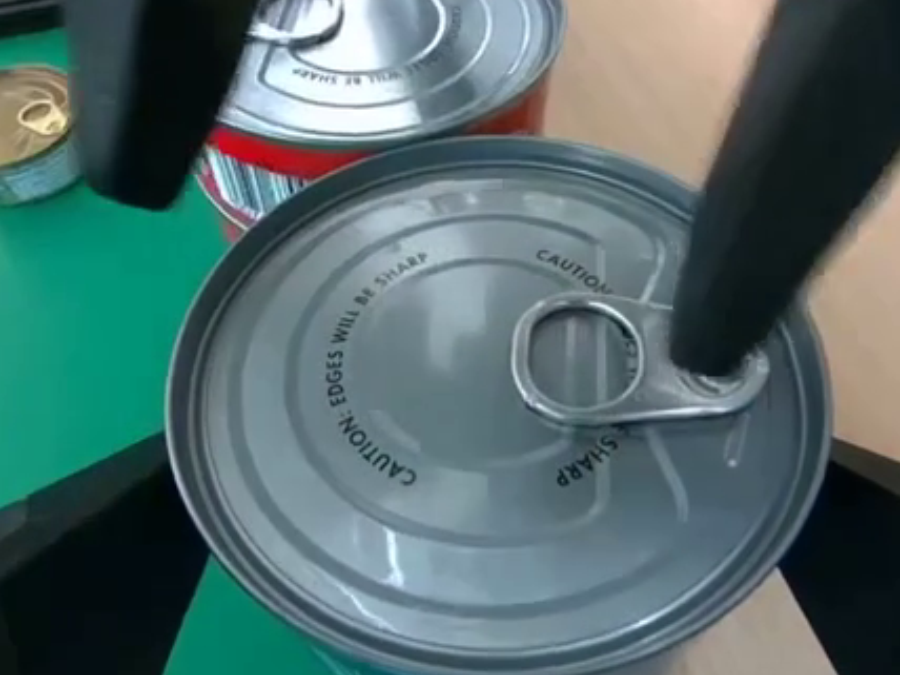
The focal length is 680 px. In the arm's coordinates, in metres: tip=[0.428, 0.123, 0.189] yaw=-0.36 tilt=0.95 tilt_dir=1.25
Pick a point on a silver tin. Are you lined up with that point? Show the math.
Silver tin: pixel (461, 444)
Where the gripper would land if it went straight down: (489, 442)
Gap right in the picture ≈ -0.004 m
Gap up in the picture ≈ -0.013 m
Picture right, in the arm's axes = (cos(yaw), sin(yaw)) = (cos(-0.36), sin(-0.36)) = (0.936, -0.352)
Picture up, in the arm's axes = (-sin(yaw), cos(yaw)) = (0.352, 0.936)
Move = gap right × picture right + gap up × picture up = -0.004 × (0.936, -0.352) + (-0.013) × (0.352, 0.936) = (-0.008, -0.011) m
New position = tip + move = (0.428, 0.123) + (-0.008, -0.011) = (0.420, 0.112) m
Length of the move = √((-0.008)² + (-0.011)²) = 0.014 m
Lined up (within 0.02 m)? 0.014 < 0.02, so yes
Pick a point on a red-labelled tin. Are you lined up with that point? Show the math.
Red-labelled tin: pixel (272, 167)
Where the gripper would land if it went straight down: (489, 442)
Gap right in the picture ≈ -0.038 m
Gap up in the picture ≈ 0.050 m
Picture right, in the arm's axes = (cos(yaw), sin(yaw)) = (cos(-0.36), sin(-0.36)) = (0.936, -0.352)
Picture up, in the arm's axes = (-sin(yaw), cos(yaw)) = (0.352, 0.936)
Move = gap right × picture right + gap up × picture up = -0.038 × (0.936, -0.352) + 0.050 × (0.352, 0.936) = (-0.018, 0.060) m
New position = tip + move = (0.428, 0.123) + (-0.018, 0.060) = (0.410, 0.183) m
Length of the move = √((-0.018)² + 0.060²) = 0.063 m
Lined up (within 0.02 m)? 0.063 ≥ 0.02, so no
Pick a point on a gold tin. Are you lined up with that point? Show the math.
Gold tin: pixel (3, 129)
Where the gripper would land if it went straight down: (489, 442)
Gap right in the picture ≈ -0.263 m
Gap up in the picture ≈ 0.265 m
Picture right, in the arm's axes = (cos(yaw), sin(yaw)) = (cos(-0.36), sin(-0.36)) = (0.936, -0.352)
Picture up, in the arm's axes = (-sin(yaw), cos(yaw)) = (0.352, 0.936)
Move = gap right × picture right + gap up × picture up = -0.263 × (0.936, -0.352) + 0.265 × (0.352, 0.936) = (-0.153, 0.341) m
New position = tip + move = (0.428, 0.123) + (-0.153, 0.341) = (0.275, 0.464) m
Length of the move = √((-0.153)² + 0.341²) = 0.374 m
Lined up (within 0.02 m)? 0.374 ≥ 0.02, so no
